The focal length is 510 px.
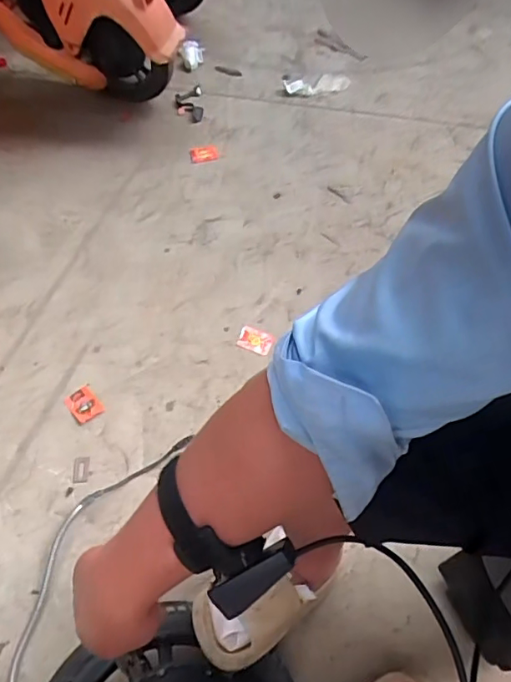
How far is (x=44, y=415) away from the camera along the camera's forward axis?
0.973 metres

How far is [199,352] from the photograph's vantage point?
105.5cm

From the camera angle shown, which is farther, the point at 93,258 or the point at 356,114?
the point at 356,114

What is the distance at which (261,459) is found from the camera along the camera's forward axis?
34.1 cm

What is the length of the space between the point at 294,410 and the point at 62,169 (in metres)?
1.177

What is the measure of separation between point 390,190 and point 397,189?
0.023 m

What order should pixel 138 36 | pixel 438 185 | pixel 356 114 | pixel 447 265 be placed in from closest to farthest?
pixel 447 265 → pixel 138 36 → pixel 438 185 → pixel 356 114

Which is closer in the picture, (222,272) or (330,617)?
(330,617)

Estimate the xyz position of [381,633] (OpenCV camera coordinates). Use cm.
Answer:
(19.8, 46.1, 80.8)

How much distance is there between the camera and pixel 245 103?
149.7cm

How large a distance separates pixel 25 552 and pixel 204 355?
47.0 cm

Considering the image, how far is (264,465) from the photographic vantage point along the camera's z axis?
1.124 ft

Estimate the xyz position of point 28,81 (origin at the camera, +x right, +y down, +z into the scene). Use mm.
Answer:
(-609, -696, 1377)

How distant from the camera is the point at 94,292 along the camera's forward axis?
111.2cm

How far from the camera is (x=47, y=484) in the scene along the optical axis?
908 millimetres

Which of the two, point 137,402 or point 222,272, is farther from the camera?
point 222,272

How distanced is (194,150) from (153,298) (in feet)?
1.522

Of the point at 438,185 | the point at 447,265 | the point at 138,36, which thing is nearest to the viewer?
the point at 447,265

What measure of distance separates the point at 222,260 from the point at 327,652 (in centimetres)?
78.3

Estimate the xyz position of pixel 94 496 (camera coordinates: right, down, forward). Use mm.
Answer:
(-273, 264, 870)

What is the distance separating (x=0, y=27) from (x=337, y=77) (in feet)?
3.261

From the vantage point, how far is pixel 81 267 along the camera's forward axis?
113.6 cm

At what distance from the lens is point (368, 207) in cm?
128.0
